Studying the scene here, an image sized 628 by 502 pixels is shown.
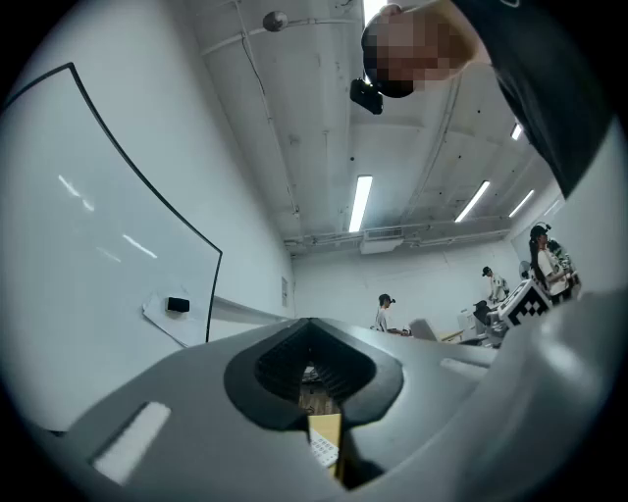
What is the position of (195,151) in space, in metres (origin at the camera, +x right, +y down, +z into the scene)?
(-0.914, -0.768, 0.830)

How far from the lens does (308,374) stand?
53.34 inches

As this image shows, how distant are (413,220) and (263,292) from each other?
13.668ft

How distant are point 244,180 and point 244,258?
1054 millimetres

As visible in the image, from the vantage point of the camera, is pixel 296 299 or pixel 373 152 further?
pixel 296 299

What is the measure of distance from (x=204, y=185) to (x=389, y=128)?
8.697 ft

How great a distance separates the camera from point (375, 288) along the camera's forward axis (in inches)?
135.76

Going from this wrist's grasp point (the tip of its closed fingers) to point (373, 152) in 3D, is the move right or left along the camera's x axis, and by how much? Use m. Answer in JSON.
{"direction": "right", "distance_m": 1.002}

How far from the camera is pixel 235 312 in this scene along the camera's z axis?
4.607 ft

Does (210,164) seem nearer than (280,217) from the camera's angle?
Yes

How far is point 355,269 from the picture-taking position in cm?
375.6

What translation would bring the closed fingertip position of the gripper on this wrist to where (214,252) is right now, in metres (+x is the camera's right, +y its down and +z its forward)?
(-0.638, -0.042, 0.722)

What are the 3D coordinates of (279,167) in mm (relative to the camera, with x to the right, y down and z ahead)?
(-536, -1283, 2058)

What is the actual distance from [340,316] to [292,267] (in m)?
1.756

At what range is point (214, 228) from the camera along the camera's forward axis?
1.079m

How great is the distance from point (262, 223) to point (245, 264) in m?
0.929

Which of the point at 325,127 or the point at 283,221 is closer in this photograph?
the point at 325,127

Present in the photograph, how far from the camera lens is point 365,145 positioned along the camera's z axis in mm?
2061

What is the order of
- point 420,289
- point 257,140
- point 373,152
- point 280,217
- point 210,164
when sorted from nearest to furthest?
1. point 210,164
2. point 257,140
3. point 373,152
4. point 280,217
5. point 420,289

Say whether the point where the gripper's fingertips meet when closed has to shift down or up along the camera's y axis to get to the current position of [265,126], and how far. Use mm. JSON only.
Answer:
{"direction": "up", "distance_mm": 1665}

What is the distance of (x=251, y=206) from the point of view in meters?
1.918

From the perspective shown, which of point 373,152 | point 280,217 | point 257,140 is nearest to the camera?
point 257,140

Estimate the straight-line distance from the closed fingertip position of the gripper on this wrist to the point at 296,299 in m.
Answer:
3.612

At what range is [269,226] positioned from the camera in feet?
8.443

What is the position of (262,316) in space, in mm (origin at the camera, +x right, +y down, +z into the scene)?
(-764, 971, 2017)

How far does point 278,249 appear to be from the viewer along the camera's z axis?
2898 millimetres

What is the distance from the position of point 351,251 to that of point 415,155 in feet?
8.977
